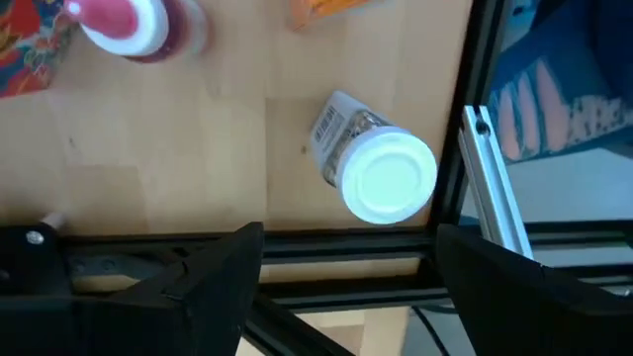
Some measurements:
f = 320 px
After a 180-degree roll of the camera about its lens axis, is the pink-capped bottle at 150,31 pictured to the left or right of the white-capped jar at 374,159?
right
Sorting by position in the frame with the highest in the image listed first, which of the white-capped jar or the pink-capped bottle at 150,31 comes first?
the pink-capped bottle
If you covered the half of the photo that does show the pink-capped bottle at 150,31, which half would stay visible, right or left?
right
